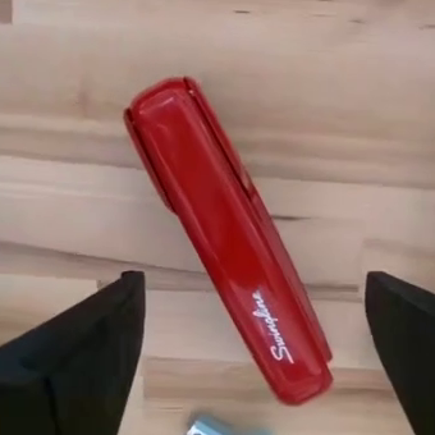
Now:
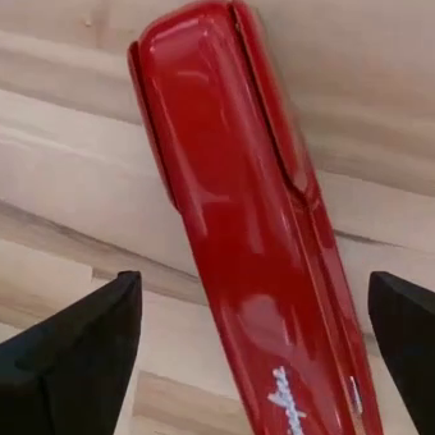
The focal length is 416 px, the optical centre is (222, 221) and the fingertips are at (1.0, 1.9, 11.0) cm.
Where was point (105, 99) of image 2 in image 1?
[97, 152]
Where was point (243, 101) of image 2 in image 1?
[205, 140]
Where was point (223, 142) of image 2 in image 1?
[198, 164]
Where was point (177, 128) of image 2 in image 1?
[168, 164]
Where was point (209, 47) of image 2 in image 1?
[177, 108]
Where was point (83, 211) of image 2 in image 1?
[85, 238]
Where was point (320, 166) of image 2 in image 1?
[252, 174]
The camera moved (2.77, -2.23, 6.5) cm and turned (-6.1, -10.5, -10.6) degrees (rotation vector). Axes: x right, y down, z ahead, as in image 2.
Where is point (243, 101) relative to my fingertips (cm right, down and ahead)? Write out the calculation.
Match in image 1: (205, 140)
Lens distortion: small
With the camera's turn undone = (205, 140) rotated by (6.1, 10.5, 10.6) degrees = (302, 97)
Disparity in x = 302 - 243 = 59 px
Pixels from centre = 302 - 222 = 80 px
Depth = (focal length · move right - pixels from centre · move ahead) / disparity = (416 · 2.77 - 80 · 6.5) / 59 = (1152.32 - 520) / 59 = 632.32 / 59 = 10.7 cm
Right of the camera = (x - centre x) · depth / focal length = (243 - 222) · 10.7 / 416 = 0.5 cm
Down from the camera = (y - centre y) · depth / focal length = (101 - 221) · 10.7 / 416 = -3.1 cm
Offset = (right, down, depth) - fingertips = (0.5, -3.1, 10.7) - (1.0, 1.9, 11.0) = (-0.5, -5.0, -0.3) cm
Between the fingers? no
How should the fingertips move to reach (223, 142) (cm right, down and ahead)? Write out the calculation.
Match in image 1: (198, 164)
Lens distortion: small
With the camera's turn undone = (198, 164) rotated by (6.1, 10.5, 10.6) degrees = (290, 121)
Disparity in x = 290 - 223 = 67 px
Pixels from centre = 290 - 222 = 68 px
Depth = (focal length · move right - pixels from centre · move ahead) / disparity = (416 · 2.77 - 68 · 6.5) / 67 = (1152.32 - 442) / 67 = 710.32 / 67 = 10.6 cm
Right of the camera = (x - centre x) · depth / focal length = (223 - 222) · 10.6 / 416 = 0.0 cm
Down from the camera = (y - centre y) · depth / focal length = (142 - 221) · 10.6 / 416 = -2.0 cm
Offset = (right, down, depth) - fingertips = (0.0, -2.0, 10.6) - (1.0, 1.9, 11.0) = (-1.0, -3.9, -0.4) cm
Between the fingers? no
